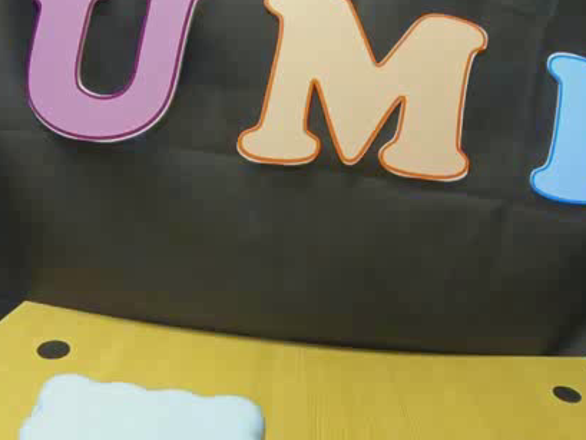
The camera sees the table at column 413, row 414 at a depth of 22.1 inches.
In camera coordinates, the spot at column 464, row 123 has a depth of 24.5 inches.
The scene depth at the spot at column 450, row 434 is 20.5 inches.
In this image, the depth of the spot at column 129, row 146 is roughly 25.1 inches.
